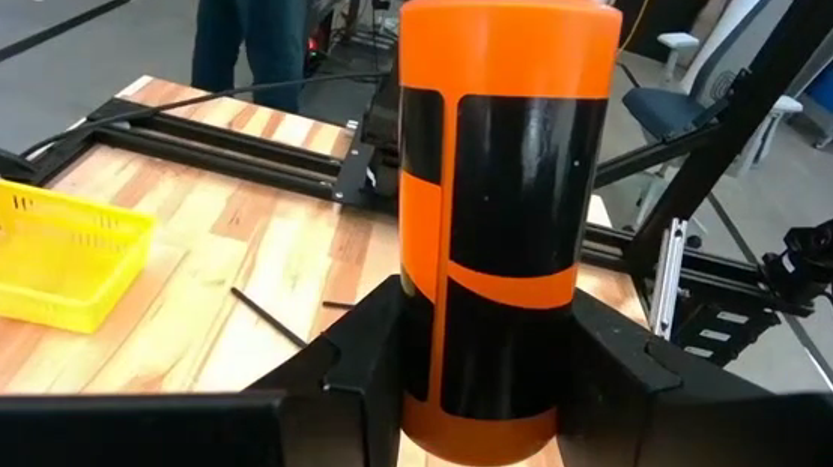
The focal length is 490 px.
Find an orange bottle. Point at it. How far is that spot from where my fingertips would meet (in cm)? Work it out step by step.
Where the fingertips would meet: pixel (475, 298), depth ≈ 11.0 cm
Orange bottle: pixel (508, 42), depth ≈ 6.7 cm
Forward = object depth - fingertip depth = 6.7 - 11.0 = -4.3 cm
Right of the fingertips ≈ 0.1 cm
Down from the fingertips ≈ -4.3 cm
Distance = √(forward² + right² + down²) = √((-4.3)² + 0.1² + (-4.3)²) = 6.1 cm
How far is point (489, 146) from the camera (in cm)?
7.2
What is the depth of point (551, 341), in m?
0.082
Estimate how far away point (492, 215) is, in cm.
7.5
